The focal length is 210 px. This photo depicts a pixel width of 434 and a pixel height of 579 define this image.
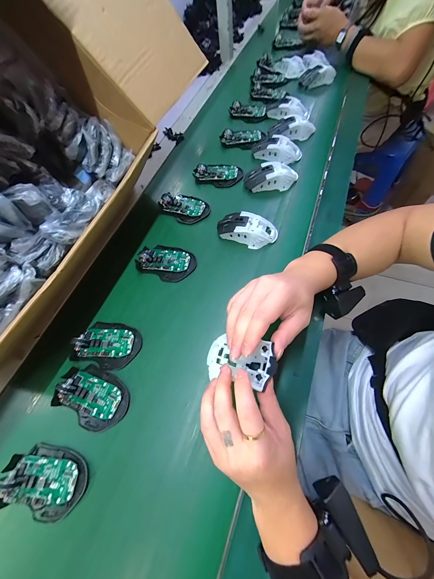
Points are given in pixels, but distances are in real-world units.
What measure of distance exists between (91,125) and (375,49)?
0.715 meters

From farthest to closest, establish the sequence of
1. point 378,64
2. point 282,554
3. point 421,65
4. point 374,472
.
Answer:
1. point 421,65
2. point 378,64
3. point 374,472
4. point 282,554

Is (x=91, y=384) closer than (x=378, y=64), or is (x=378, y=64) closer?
(x=91, y=384)

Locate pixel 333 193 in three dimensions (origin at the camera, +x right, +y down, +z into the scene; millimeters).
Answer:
(257, -212, 474)

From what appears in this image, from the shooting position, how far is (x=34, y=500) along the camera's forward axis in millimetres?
271

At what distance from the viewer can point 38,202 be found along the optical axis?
0.333 metres

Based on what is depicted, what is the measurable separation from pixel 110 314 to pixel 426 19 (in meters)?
0.993

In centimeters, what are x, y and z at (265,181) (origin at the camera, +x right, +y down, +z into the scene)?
(10.3, -23.0, 45.9)

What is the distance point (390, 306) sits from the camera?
45.5 cm

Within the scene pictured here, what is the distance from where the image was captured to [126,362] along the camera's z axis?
1.123 ft

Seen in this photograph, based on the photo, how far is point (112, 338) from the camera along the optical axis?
1.173ft

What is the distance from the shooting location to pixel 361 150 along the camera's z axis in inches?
35.58

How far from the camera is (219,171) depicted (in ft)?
1.666

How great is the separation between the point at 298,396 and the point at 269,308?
0.157 metres

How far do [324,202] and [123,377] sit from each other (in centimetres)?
51.0

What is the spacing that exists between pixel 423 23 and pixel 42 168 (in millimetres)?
926

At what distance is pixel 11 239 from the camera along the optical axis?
1.079 feet

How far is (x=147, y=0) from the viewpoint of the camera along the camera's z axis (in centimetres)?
34.1

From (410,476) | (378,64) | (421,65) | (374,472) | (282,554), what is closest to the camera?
(282,554)

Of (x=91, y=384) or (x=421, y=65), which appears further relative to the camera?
(x=421, y=65)

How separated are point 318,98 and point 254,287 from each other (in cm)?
69.3

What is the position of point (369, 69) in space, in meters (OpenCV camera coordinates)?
(0.418, -0.602, 0.588)

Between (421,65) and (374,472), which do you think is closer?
(374,472)
